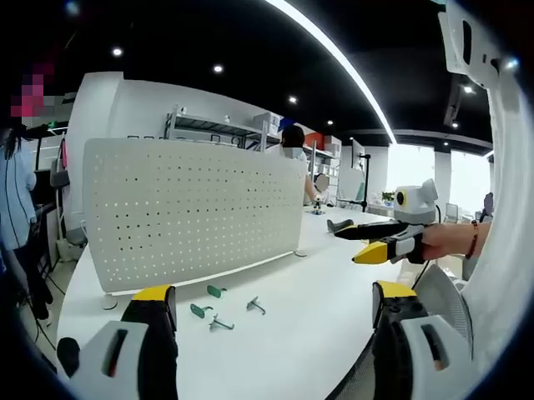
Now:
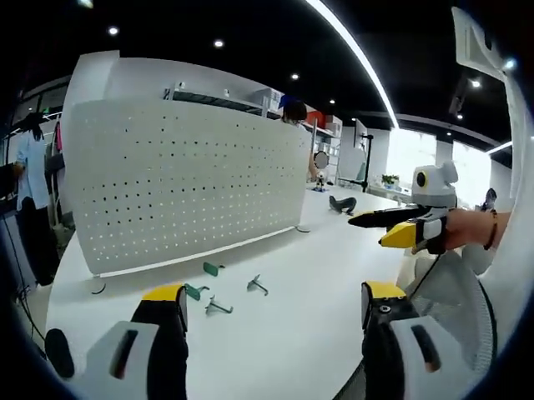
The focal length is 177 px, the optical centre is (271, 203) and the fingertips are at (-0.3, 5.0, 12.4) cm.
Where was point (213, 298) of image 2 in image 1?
[216, 317]
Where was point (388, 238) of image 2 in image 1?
[362, 256]
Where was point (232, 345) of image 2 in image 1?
[232, 356]
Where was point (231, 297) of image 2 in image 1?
[232, 316]
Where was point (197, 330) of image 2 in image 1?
[200, 343]
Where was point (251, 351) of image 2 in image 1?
[249, 361]
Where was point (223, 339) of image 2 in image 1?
[224, 351]
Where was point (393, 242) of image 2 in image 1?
[368, 259]
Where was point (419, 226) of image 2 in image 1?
[390, 245]
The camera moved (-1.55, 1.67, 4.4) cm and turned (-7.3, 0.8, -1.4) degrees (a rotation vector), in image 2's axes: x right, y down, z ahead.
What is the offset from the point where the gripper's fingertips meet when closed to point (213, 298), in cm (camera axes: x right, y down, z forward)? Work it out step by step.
Same point in image 1: (216, 317)
Lens distortion: too large to triangulate
Depth by eye ≈ 28.3 cm
Right of the camera ≈ -10.8 cm
Down from the camera ≈ 17.7 cm
From the fingertips = (right, down, depth) - fingertips = (-10.8, 17.7, 28.3) - (-0.3, 5.0, 12.4) = (-10.5, 12.7, 15.9) cm
Between the fingers? no
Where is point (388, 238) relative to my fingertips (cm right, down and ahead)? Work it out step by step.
Same point in image 1: (362, 256)
Lens distortion: too large to triangulate
Depth by eye ≈ 15.8 cm
Right of the camera ≈ 12.7 cm
Down from the camera ≈ 3.8 cm
From the fingertips = (right, down, depth) - fingertips = (12.7, 3.8, 15.8) - (-0.3, 5.0, 12.4) = (13.0, -1.2, 3.4) cm
Between the fingers? no
